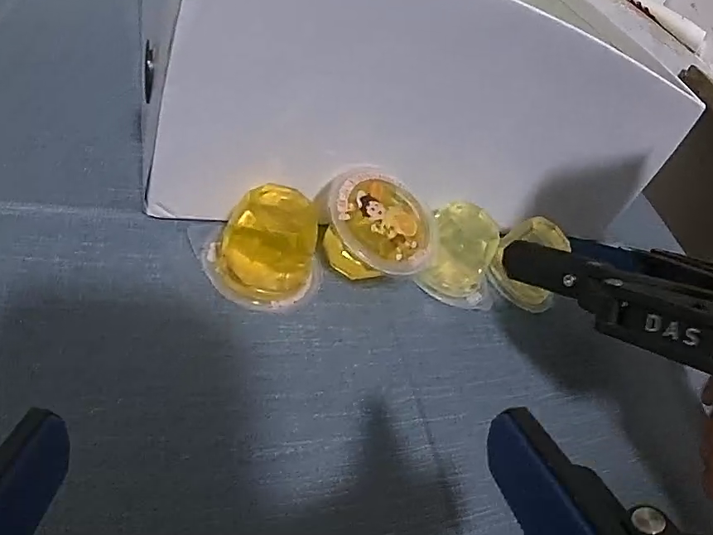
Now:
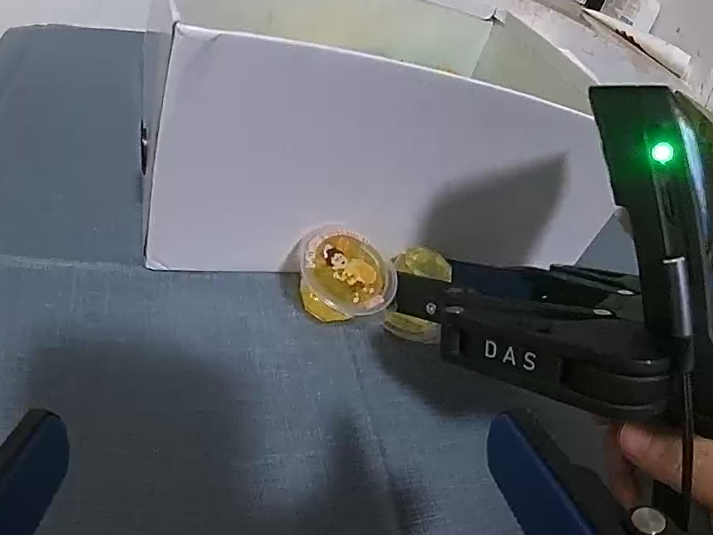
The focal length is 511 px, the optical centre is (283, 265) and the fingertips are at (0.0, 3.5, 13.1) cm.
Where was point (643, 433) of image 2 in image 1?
out of view
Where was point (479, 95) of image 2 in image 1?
[544, 26]
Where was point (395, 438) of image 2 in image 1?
[442, 420]
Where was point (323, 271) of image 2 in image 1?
[358, 222]
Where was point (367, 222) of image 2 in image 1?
[405, 167]
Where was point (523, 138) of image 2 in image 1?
[583, 84]
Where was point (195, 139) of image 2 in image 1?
[217, 50]
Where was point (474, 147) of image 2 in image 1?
[532, 87]
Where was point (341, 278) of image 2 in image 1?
[380, 231]
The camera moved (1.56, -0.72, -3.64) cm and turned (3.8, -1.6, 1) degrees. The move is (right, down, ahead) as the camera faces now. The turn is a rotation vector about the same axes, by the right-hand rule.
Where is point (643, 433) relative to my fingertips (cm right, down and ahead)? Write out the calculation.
Same point in image 1: out of view, so can't triangulate
Depth by eye ≈ 13.0 cm
Right of the camera ≈ 11.8 cm
Down from the camera ≈ 5.5 cm
Offset = (right, down, depth) − fingertips = (11.8, 5.5, 13.0) − (0.0, 3.5, 13.1) = (11.8, 2.0, -0.1) cm
If I closed now, would that point be between the fingertips? no
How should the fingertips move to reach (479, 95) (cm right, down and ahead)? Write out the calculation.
Same point in image 1: (544, 26)
Lens distortion: too large to triangulate
Depth by eye ≈ 19.2 cm
Right of the camera ≈ 8.1 cm
Down from the camera ≈ -7.0 cm
Offset = (right, down, depth) − fingertips = (8.1, -7.0, 19.2) − (0.0, 3.5, 13.1) = (8.1, -10.5, 6.1) cm
If I closed now, would that point be between the fingertips? no
